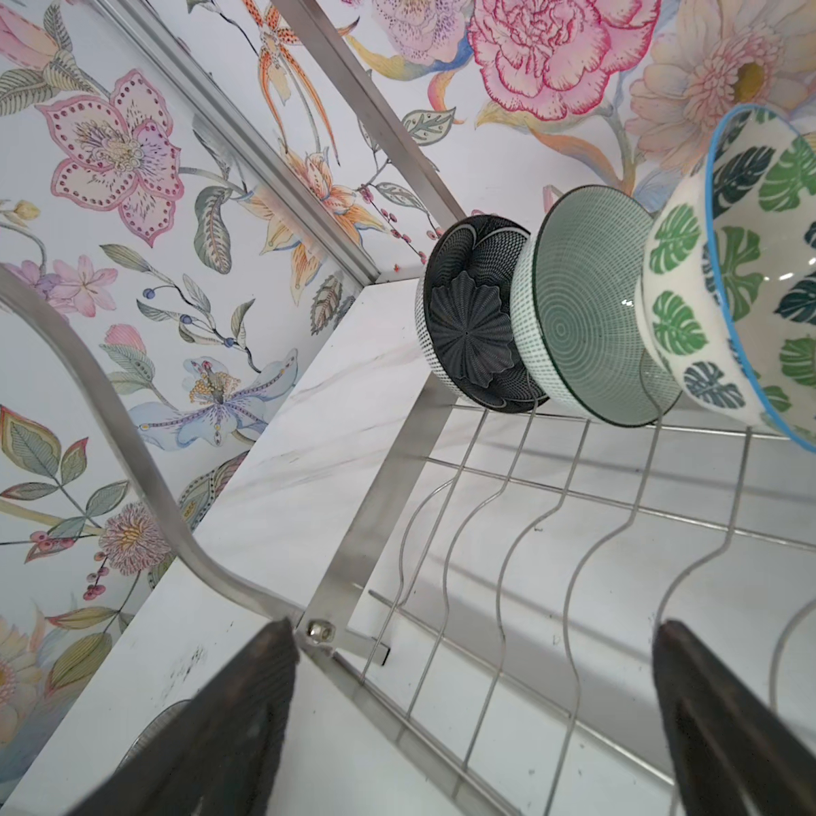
In gripper-forward terms, how far away is the leaf-print bowl @ x=754, y=219 from the tips? Give it in inches.
6.1 inches.
pointing at the leaf-print bowl @ x=754, y=219: required horizontal and vertical move
Give it in inches.
Right 5.3 inches, up 2.3 inches.
